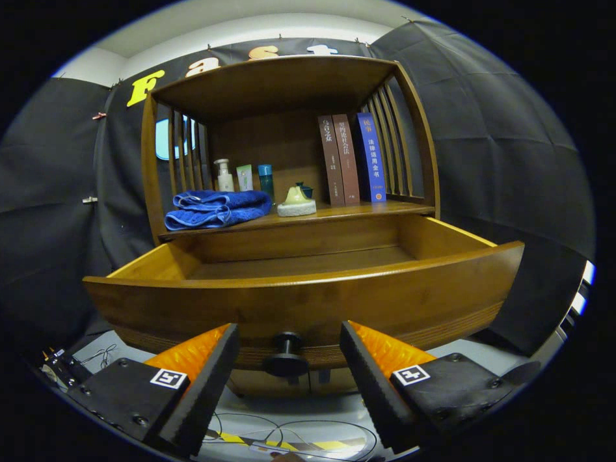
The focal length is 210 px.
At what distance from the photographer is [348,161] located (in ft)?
1.623

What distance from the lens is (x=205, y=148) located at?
0.599 metres

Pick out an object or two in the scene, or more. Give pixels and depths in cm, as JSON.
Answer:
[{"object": "cabinet", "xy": [418, 128], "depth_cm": 32.6}, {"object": "folded blue towel", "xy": [216, 208], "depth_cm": 35.5}, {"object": "pale dish", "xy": [296, 203], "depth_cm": 38.7}]

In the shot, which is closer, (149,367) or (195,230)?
(149,367)

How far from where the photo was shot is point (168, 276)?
0.315 m

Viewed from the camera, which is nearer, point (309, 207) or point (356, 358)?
point (356, 358)

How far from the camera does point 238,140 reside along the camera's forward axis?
2.051 feet

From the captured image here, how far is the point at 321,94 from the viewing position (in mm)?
482

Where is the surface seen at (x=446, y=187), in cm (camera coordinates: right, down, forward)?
(61.1, -22.3, 77.5)

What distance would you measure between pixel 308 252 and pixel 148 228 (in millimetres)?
1008

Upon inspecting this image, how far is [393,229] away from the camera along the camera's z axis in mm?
438

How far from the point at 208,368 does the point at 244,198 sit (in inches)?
14.12

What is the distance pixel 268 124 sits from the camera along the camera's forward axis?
2.020 feet

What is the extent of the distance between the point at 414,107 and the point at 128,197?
133.2 cm

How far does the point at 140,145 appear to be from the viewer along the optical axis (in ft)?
2.689

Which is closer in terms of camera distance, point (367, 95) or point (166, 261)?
point (166, 261)

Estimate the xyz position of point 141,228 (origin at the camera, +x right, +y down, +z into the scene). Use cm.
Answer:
(-92.5, -3.3, 92.7)

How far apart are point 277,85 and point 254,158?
299 mm
